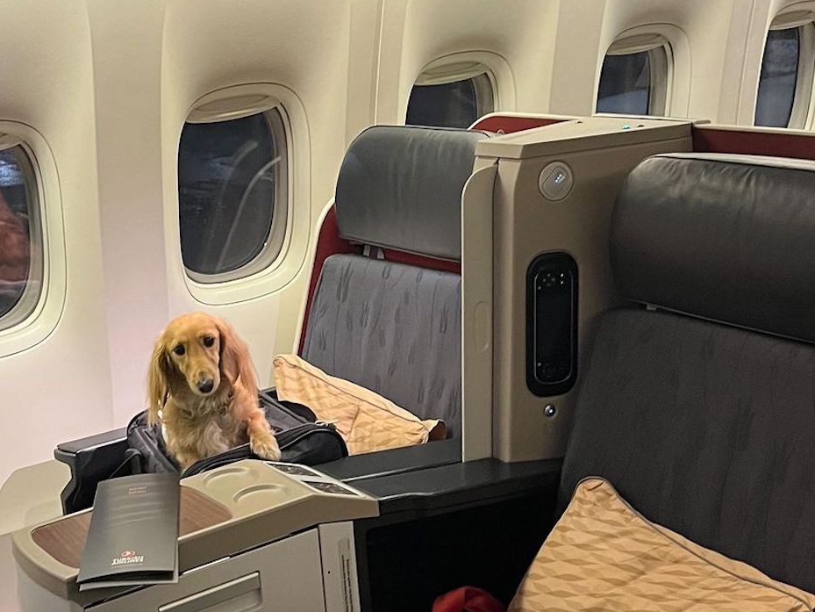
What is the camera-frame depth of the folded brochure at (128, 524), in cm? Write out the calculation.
Opposite edges: (128, 475), (128, 586)
Real span parallel to the image plane: about 18.2 cm
Span in pixels = 586 - 475 = 111 px
Focal length: about 1110 px
Distance from the camera = focal length * real span / span in pixels = 1110 * 18.2 / 111 = 182.0 cm
